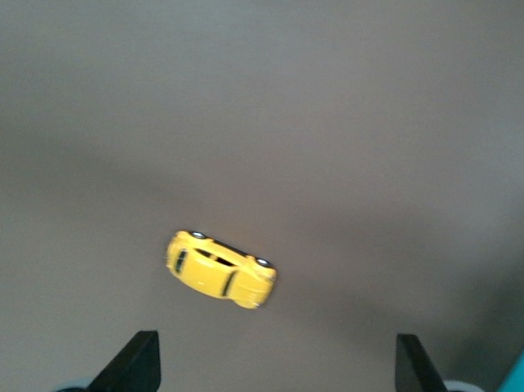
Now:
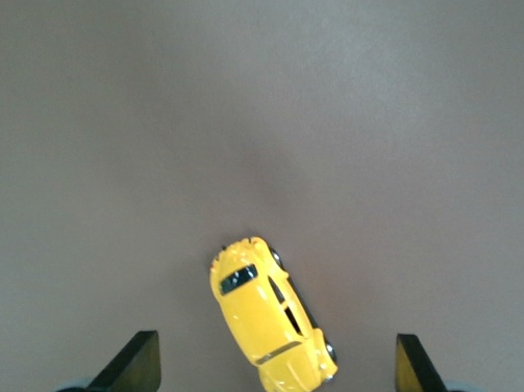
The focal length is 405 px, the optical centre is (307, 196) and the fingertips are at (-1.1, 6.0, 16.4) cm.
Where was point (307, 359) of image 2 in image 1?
[250, 276]
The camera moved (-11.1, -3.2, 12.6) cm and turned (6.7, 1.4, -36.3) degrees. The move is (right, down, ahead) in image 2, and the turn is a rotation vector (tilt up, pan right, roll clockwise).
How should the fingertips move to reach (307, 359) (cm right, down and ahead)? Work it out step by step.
Match in image 1: (250, 276)
Lens distortion: small
Corrected for the turn = (250, 276) rotated by (-6.7, -1.4, 36.3) degrees = (187, 269)
Disparity in x = 187 − 307 = -120 px
Pixels from centre = 187 − 307 = -120 px
Depth = (focal length × move right − pixels from centre × move ahead) ÷ disparity = (405 × (-11.1) − (-120) × 12.6) ÷ (-120) = (-4495.5 − (-1512)) ÷ (-120) = -2983.5 ÷ (-120) = 24.9 cm
Right of the camera = (x − centre x) × depth ÷ focal length = (307 − 307) × 24.9 ÷ 405 = 0.0 cm
Down from the camera = (y − centre y) × depth ÷ focal length = (359 − 196) × 24.9 ÷ 405 = 10.0 cm
From the fingertips = (right, down, depth) − fingertips = (0.0, 10.0, 24.9) − (-1.1, 6.0, 16.4) = (1.1, 4.0, 8.5) cm
Between the fingers? no
